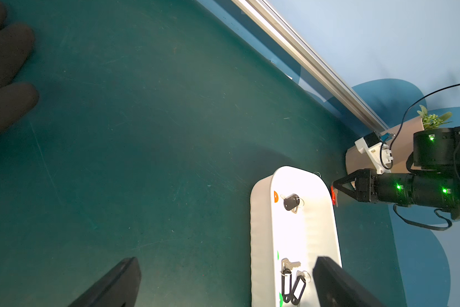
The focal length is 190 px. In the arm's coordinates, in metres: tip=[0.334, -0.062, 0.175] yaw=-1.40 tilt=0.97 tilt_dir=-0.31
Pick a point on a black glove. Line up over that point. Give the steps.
Black glove: at (8, 102)
Spot straight below the gripper: (152, 236)
Gap right in the image ≈ -0.134 m
Gap up in the image ≈ 0.098 m
Image right, in the arm's axes = (cos(yaw), sin(yaw)) = (cos(-1.40), sin(-1.40)) = (0.170, -0.985)
Image up, in the arm's axes = (-sin(yaw), cos(yaw)) = (0.985, 0.170)
Move = gap right × image right + gap up × image up = -0.134 × (0.170, -0.985) + 0.098 × (0.985, 0.170) = (0.074, 0.149) m
New position = tip + move = (0.334, -0.062) + (0.074, 0.149) = (0.408, 0.087) m
Length of the move = √(0.074² + 0.149²) = 0.166 m
Lined up to begin with (within 0.02 m)? 0.166 ≥ 0.02, so no
